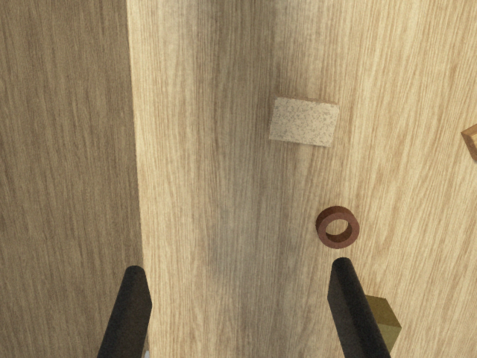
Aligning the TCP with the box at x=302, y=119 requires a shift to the right.
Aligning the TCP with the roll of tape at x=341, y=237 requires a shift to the right.
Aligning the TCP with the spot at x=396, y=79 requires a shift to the right.
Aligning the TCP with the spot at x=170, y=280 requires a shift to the left.
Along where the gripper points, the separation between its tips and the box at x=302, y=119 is 26.2 centimetres.
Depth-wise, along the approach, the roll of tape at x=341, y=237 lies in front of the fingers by 25.2 centimetres.
